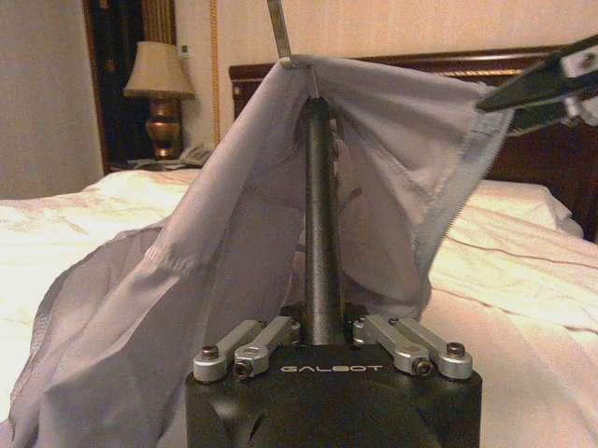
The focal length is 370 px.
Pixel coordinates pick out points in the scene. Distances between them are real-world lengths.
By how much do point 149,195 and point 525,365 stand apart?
1.255 m

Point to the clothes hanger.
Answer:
(279,33)

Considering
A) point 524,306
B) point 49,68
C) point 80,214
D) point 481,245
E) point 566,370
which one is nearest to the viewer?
point 566,370

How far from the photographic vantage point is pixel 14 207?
1182mm

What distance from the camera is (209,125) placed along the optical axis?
2573 millimetres

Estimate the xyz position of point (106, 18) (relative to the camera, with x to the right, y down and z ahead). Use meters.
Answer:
(-1.680, -1.822, 3.144)

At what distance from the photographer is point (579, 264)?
71.6 cm

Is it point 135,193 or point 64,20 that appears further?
point 64,20

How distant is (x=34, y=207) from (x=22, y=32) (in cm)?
252.2

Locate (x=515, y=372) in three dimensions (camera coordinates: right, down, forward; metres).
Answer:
(0.286, 0.192, 0.486)

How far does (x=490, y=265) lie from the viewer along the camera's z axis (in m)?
0.756

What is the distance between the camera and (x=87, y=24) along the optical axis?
3111 mm

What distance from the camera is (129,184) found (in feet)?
4.871

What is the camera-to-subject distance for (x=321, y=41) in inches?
77.34

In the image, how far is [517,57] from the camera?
1436mm

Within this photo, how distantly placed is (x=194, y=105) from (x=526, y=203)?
220.7cm

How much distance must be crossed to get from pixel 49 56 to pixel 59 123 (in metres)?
0.535

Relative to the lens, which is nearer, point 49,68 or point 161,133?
point 161,133
